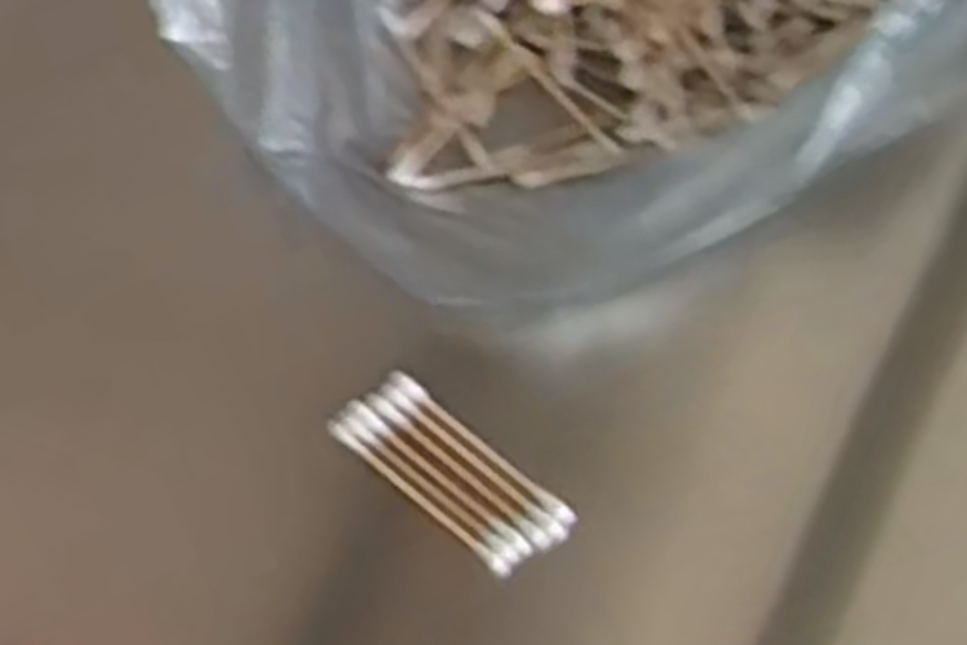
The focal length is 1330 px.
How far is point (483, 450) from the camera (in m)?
0.431
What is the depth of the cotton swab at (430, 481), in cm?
43.0
